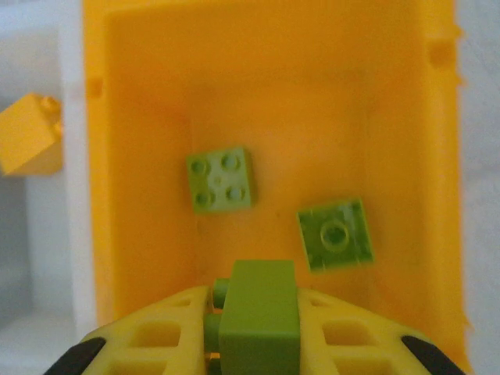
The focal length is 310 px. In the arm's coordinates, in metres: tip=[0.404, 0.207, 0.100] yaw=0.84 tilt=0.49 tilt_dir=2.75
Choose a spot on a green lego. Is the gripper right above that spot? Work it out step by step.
Green lego: pixel (260, 316)
Going straight down, the gripper lands at: (251, 304)
Offset right in the image ≈ 0.005 m
Offset up in the image ≈ 0.005 m (measured parallel to the ground, though from here the point appears below the landing spot)
Image right, in the arm's axes = (cos(yaw), sin(yaw)) = (cos(0.84), sin(0.84)) = (0.667, 0.745)
Image up, in the arm's axes = (-sin(yaw), cos(yaw)) = (-0.745, 0.667)
Move = offset right × image right + offset up × image up = 0.005 × (0.667, 0.745) + 0.005 × (-0.745, 0.667) = (0.000, 0.007) m
Goal = tip + move = (0.404, 0.207) + (0.000, 0.007) = (0.404, 0.214) m
Distance to move = √(0.000² + 0.007²) = 0.007 m
Lined up (within 0.02 m)? 0.007 < 0.02, so yes
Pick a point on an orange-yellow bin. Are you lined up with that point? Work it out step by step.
Orange-yellow bin: pixel (141, 117)
Going straight down, the gripper lands at: (251, 304)
Offset right in the image ≈ -0.050 m
Offset up in the image ≈ 0.065 m
Image right, in the arm's axes = (cos(yaw), sin(yaw)) = (cos(0.84), sin(0.84)) = (0.667, 0.745)
Image up, in the arm's axes = (-sin(yaw), cos(yaw)) = (-0.745, 0.667)
Move = offset right × image right + offset up × image up = -0.050 × (0.667, 0.745) + 0.065 × (-0.745, 0.667) = (-0.082, 0.006) m
Goal = tip + move = (0.404, 0.207) + (-0.082, 0.006) = (0.322, 0.213) m
Distance to move = √((-0.082)² + 0.006²) = 0.082 m
Lined up (within 0.02 m)? 0.082 ≥ 0.02, so no
